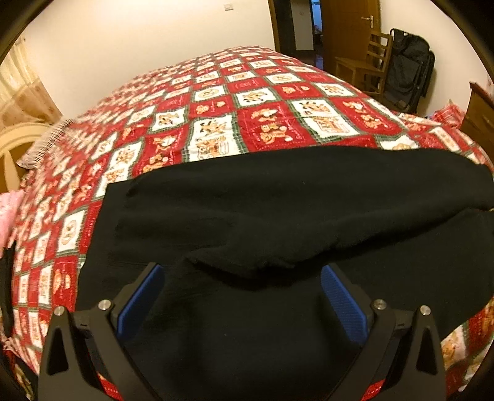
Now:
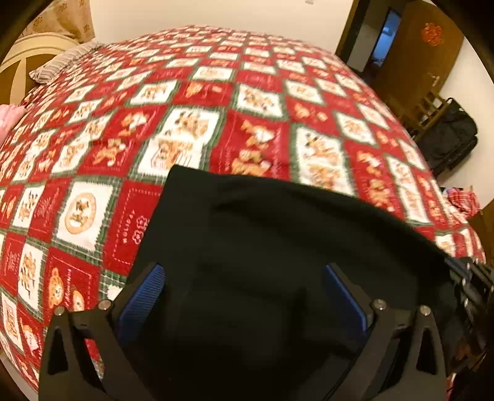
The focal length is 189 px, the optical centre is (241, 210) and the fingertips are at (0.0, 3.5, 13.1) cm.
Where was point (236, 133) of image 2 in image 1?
[151, 148]
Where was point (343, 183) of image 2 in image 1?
[228, 142]
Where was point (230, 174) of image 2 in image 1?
[139, 174]
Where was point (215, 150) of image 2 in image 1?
[136, 165]
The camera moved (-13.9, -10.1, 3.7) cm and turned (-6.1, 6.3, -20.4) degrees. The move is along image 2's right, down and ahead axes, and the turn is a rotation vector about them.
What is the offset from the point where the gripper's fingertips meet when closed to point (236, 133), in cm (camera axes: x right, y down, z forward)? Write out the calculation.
Match in image 1: (151, 148)
Lens distortion: too large to triangulate
Depth by eye ≈ 23.7 cm
Right of the camera ≈ -0.6 cm
Down from the camera ≈ -10.3 cm
Offset = (right, down, depth) − fingertips = (-0.6, -10.3, 23.7) − (0.0, 3.5, 13.1) = (-0.6, -13.8, 10.6) cm
Would the fingertips close on that exact spot? no
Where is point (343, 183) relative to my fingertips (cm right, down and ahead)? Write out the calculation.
Match in image 1: (228, 142)
Lens distortion: too large to triangulate
Depth by eye ≈ 22.0 cm
Right of the camera ≈ 13.3 cm
Down from the camera ≈ -3.6 cm
Offset = (right, down, depth) − fingertips = (13.3, -3.6, 22.0) − (0.0, 3.5, 13.1) = (13.3, -7.1, 8.9) cm
Would the fingertips close on that exact spot? no
